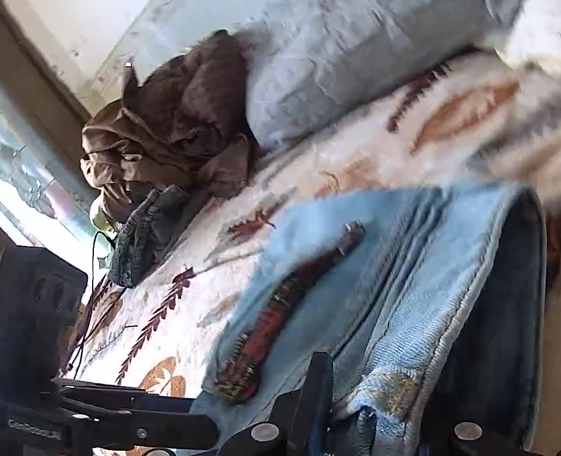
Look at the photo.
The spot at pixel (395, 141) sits 438 millimetres from the camera.
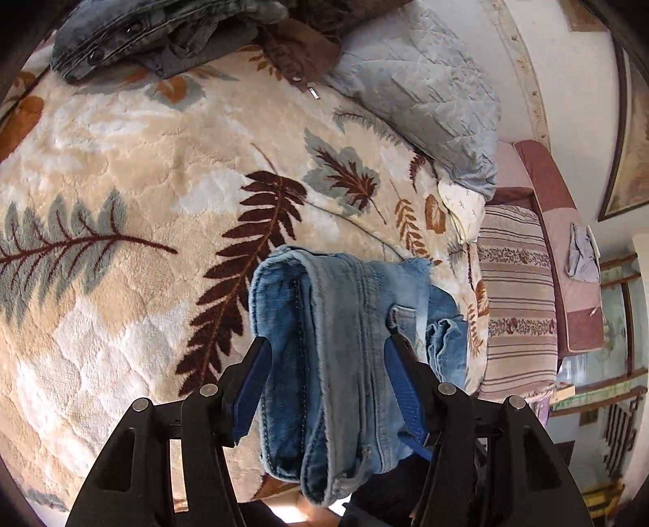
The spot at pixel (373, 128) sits 407 millimetres from the camera.
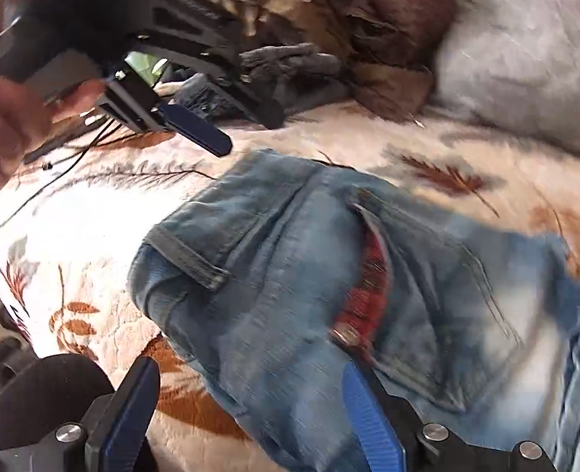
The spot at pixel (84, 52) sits 146 millimetres from the camera.
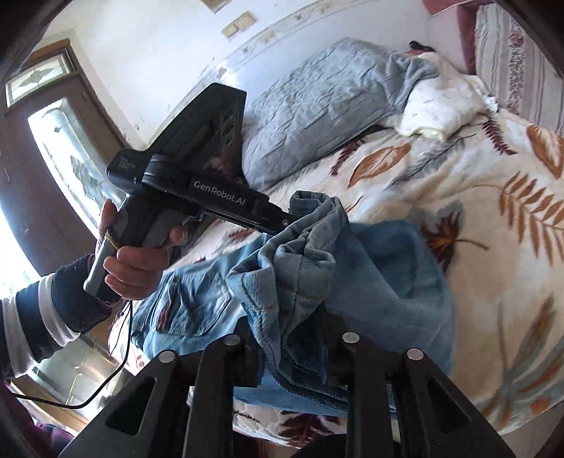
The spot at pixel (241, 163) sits 664 millimetres from the camera.
